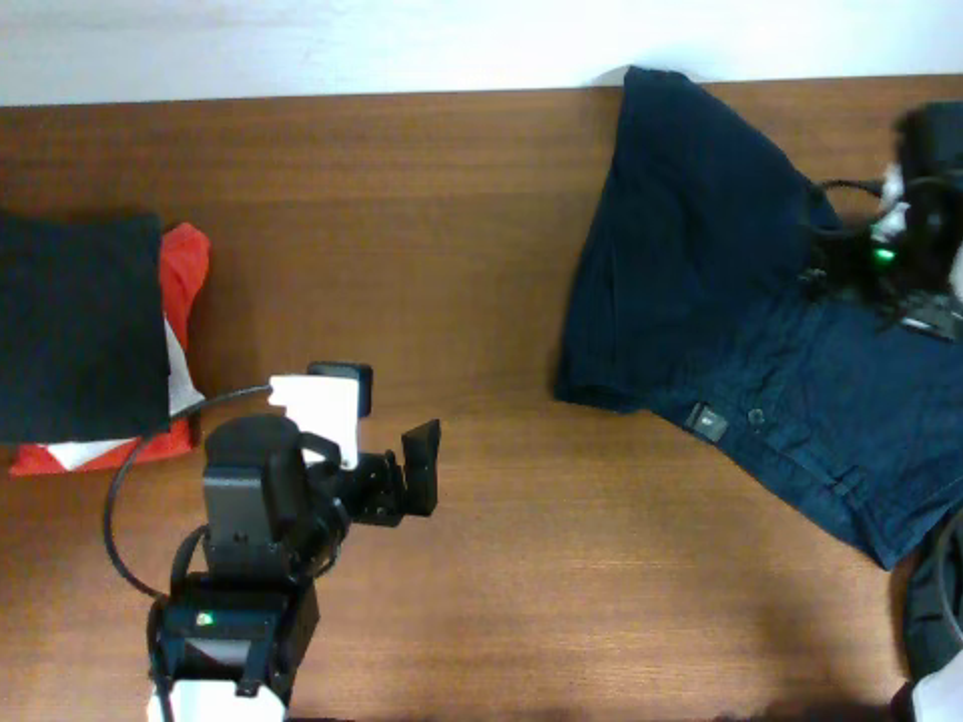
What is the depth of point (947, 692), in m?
0.644
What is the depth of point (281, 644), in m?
0.547
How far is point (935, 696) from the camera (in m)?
0.661
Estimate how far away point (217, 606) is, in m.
0.543
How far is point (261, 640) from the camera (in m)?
0.529
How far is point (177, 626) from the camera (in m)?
0.535
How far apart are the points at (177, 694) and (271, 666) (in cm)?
5.1
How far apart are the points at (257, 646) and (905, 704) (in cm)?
48.4
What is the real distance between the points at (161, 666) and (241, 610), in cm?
5.1
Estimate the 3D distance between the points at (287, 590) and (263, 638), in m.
0.035
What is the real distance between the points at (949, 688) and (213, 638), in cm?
48.8
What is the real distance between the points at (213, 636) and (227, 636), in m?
0.008
